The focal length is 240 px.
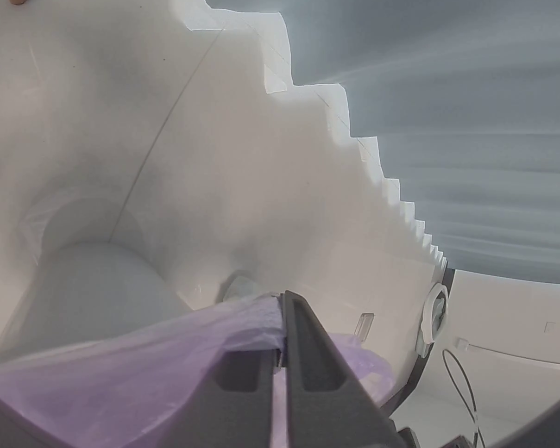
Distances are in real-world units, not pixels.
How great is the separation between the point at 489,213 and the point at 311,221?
0.626m

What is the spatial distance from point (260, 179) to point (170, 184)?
16.7 cm

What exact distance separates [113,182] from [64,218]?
0.257ft

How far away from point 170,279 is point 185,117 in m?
0.242

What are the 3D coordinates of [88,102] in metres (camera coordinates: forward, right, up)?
(0.217, -0.237, 0.136)

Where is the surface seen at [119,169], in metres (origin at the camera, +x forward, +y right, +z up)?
(0.265, -0.205, 0.062)

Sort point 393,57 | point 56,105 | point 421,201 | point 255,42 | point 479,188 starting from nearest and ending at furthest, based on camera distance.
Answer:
point 56,105 → point 393,57 → point 255,42 → point 479,188 → point 421,201

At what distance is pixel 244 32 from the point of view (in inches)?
12.98

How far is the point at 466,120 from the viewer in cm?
36.0

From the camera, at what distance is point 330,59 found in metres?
0.315

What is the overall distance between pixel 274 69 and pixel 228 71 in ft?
0.361

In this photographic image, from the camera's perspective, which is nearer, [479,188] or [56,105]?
[56,105]

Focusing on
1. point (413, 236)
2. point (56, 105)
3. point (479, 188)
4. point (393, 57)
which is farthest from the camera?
point (413, 236)

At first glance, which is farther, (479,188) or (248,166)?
(479,188)

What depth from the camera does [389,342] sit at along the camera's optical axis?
1.065 meters

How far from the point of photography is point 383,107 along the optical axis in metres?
0.453

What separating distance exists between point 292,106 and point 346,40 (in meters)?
0.184

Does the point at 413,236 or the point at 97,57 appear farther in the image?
the point at 413,236

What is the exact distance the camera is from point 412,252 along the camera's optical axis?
3.290 feet

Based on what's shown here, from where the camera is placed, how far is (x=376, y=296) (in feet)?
2.697

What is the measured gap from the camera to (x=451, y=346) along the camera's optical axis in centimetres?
157.8

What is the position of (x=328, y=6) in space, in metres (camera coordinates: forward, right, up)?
(0.268, 0.080, 0.328)

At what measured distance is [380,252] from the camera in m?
0.768
